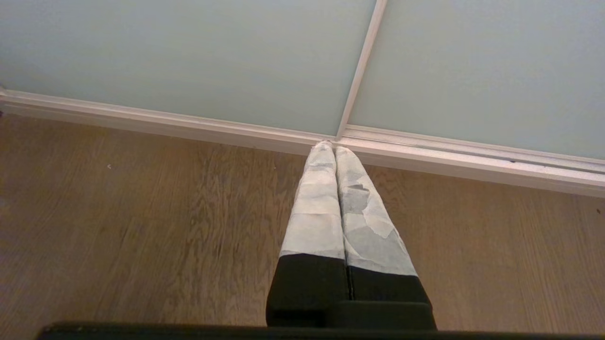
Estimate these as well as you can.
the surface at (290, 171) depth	759 mm
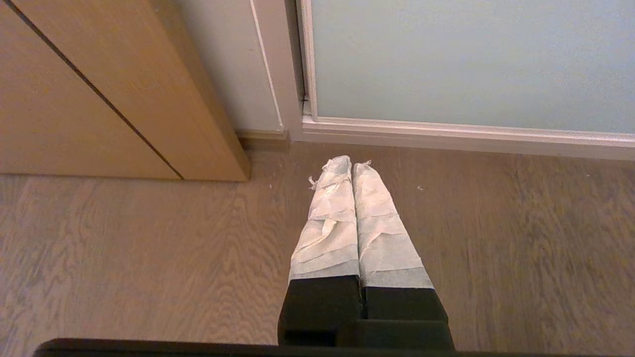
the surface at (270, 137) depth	757 mm
